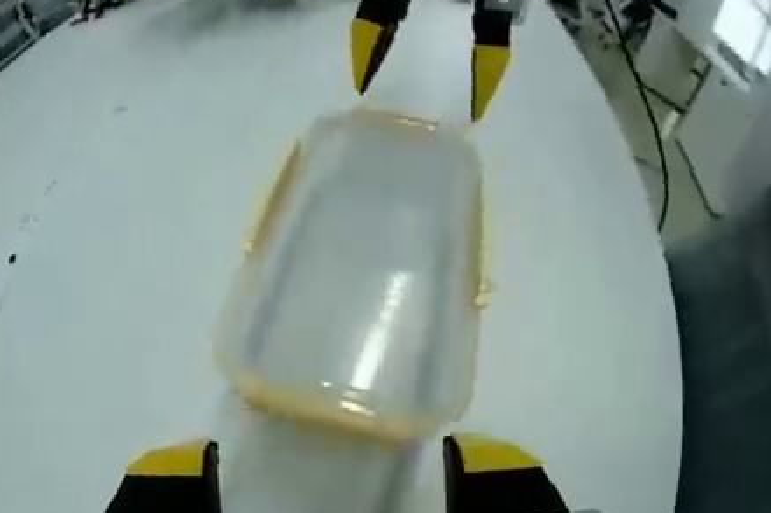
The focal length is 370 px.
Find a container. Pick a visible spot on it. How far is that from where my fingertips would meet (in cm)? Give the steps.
Where the fingertips would meet: pixel (326, 413), depth ≈ 12.4 cm
Container: pixel (314, 342), depth ≈ 21.3 cm
Forward = object depth - fingertip depth = 21.3 - 12.4 = 8.9 cm
Right of the fingertips ≈ -0.8 cm
Down from the fingertips ≈ -0.9 cm
Total distance = √(forward² + right² + down²) = √(8.9² + (-0.8)² + (-0.9)²) = 9.0 cm
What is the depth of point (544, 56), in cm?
45.8
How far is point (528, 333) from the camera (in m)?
0.22
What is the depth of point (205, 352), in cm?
21.3
